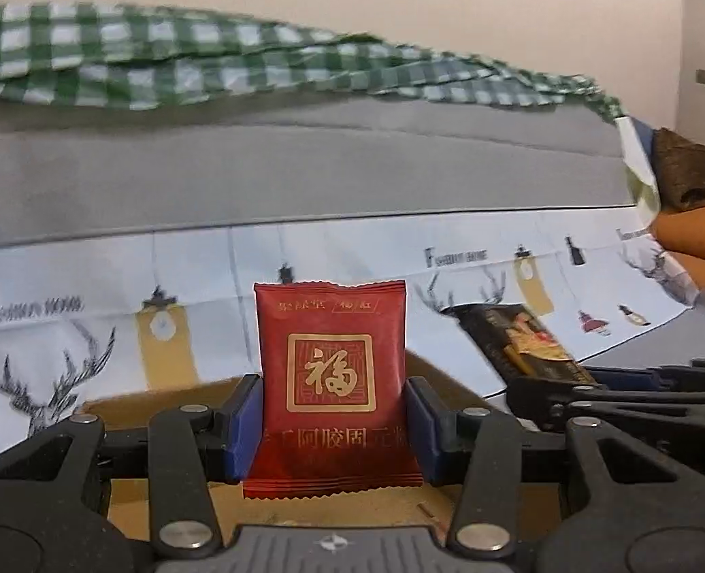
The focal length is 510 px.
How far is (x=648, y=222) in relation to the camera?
1178 millimetres

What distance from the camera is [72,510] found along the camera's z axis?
61 mm

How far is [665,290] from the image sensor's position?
103.3cm

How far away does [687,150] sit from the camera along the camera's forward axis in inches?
46.80

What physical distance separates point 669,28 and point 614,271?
4.280 feet

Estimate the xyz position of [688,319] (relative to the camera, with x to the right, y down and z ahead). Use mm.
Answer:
(730, 78, 925)

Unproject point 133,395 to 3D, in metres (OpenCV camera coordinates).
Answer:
(-0.150, 0.076, 0.322)

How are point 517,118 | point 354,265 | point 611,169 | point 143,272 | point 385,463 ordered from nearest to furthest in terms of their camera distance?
point 385,463
point 143,272
point 354,265
point 517,118
point 611,169

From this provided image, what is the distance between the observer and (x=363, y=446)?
0.462 feet

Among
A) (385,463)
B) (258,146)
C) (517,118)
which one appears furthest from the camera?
(517,118)

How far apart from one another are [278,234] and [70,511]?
0.60 meters

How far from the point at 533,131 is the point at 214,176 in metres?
0.66

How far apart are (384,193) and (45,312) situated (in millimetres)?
489

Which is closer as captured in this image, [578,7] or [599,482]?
[599,482]

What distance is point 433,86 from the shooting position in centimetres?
77.6

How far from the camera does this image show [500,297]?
820mm

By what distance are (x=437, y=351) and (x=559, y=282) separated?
34.6cm

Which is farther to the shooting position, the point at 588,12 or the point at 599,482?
the point at 588,12

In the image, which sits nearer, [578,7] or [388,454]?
[388,454]

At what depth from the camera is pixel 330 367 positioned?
147mm

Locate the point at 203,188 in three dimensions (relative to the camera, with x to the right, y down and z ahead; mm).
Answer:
(-181, -118, 587)

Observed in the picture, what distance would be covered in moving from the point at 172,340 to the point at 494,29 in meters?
0.92

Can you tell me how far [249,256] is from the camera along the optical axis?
0.62 metres
